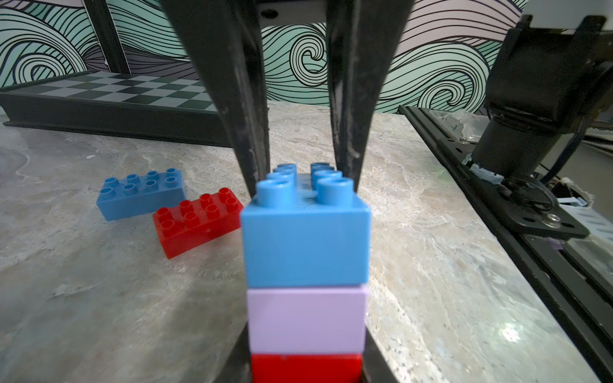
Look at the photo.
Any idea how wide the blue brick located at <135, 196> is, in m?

0.035

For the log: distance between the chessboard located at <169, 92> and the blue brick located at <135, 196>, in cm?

24.2

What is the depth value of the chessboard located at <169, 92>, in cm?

35.0

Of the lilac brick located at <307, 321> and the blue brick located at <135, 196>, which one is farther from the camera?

blue brick

